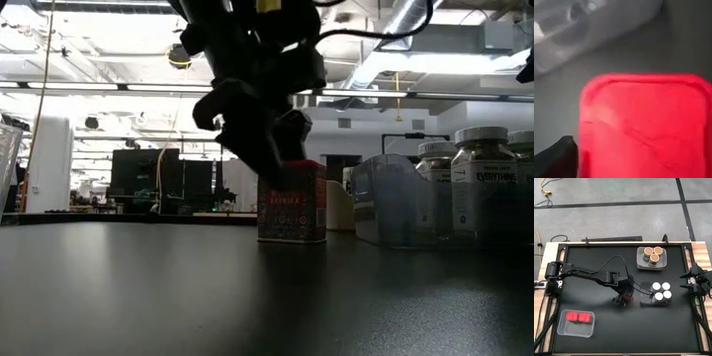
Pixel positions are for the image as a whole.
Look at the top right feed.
As seen in the photo, which lies farther from the camera: the red boxy spice at (646, 157) or the point at (660, 32)? Use a full sentence.
Ranking the red boxy spice at (646, 157) and the point at (660, 32) by depth, the farther comes out as the point at (660, 32).
Tell me how far into the scene the point at (659, 105) sits, measured from the camera. Use a full sentence.
Along the camera's viewing axis, the point at (659, 105) is 0.087 metres out.
How far do you reckon the red boxy spice at (646, 157) is from the point at (575, 124)? Use a full sentence.
The actual distance between the red boxy spice at (646, 157) and the point at (575, 124) is close to 0.095 metres.
Is the point at (575, 124) less than 0.075 metres away from where the picture was taken? True or false?
false
